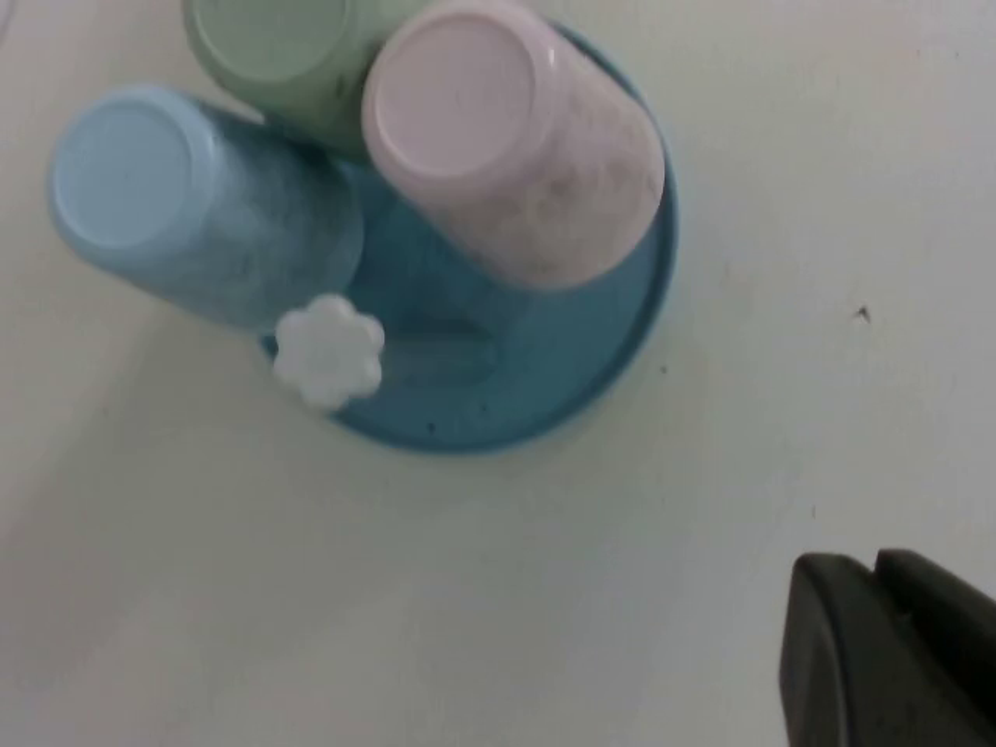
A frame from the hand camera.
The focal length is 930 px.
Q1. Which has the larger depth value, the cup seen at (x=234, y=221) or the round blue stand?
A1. round blue stand

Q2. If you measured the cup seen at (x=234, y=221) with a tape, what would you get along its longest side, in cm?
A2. 10.6

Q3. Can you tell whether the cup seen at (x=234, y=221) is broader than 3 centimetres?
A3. Yep.

